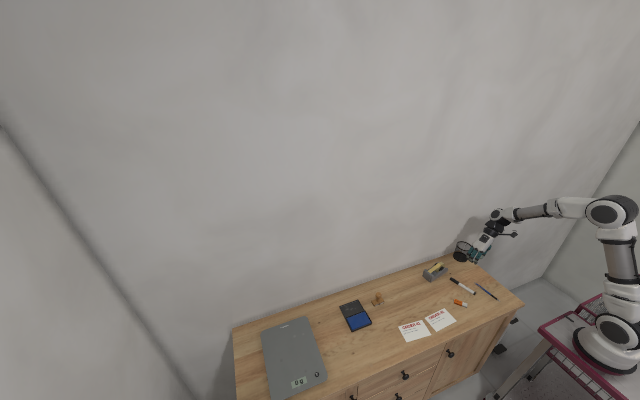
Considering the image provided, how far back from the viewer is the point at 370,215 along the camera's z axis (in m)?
1.157

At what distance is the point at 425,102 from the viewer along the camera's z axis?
960mm

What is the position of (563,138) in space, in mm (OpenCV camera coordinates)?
(1361, -344, 1391)

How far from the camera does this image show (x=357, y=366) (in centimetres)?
103.7

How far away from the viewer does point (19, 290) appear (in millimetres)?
538

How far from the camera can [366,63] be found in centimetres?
80.9

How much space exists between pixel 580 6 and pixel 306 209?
4.467 ft

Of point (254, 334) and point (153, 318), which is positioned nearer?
point (153, 318)

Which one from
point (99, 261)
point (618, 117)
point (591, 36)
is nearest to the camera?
point (99, 261)

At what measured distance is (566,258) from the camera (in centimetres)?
212.8

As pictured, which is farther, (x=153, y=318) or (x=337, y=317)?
(x=337, y=317)

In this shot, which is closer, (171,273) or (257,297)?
(171,273)

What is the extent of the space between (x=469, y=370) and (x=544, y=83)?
1.663m

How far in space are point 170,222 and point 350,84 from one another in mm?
760

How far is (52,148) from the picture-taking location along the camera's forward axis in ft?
2.089

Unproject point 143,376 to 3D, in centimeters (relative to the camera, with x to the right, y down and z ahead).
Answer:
(-65.7, 65.7, 92.6)

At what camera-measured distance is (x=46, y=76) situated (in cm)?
57.0

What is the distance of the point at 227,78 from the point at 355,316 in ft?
3.703

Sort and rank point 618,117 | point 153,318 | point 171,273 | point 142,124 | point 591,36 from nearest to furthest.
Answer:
point 142,124
point 171,273
point 153,318
point 591,36
point 618,117

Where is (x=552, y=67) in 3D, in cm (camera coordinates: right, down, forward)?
(102.8, -58.6, 110.1)

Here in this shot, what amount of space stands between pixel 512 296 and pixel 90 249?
1.826 m

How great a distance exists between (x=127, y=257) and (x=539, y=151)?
6.537ft

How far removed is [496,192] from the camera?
142.1 centimetres
